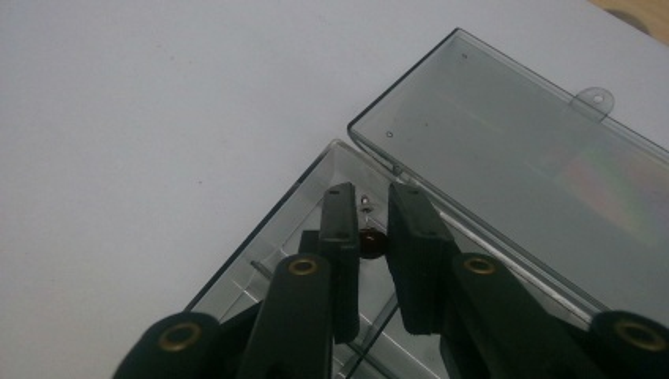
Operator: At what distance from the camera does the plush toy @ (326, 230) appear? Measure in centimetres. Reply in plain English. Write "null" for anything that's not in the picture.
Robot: null
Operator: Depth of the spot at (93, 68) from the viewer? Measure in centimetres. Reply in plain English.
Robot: The distance from the camera to the spot at (93, 68) is 20.1 centimetres.
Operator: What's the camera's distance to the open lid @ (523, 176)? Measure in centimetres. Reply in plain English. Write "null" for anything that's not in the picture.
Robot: Along the camera's viewing axis, the open lid @ (523, 176) is 18.0 centimetres out.
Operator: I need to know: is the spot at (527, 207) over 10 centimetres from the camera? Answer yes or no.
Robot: yes
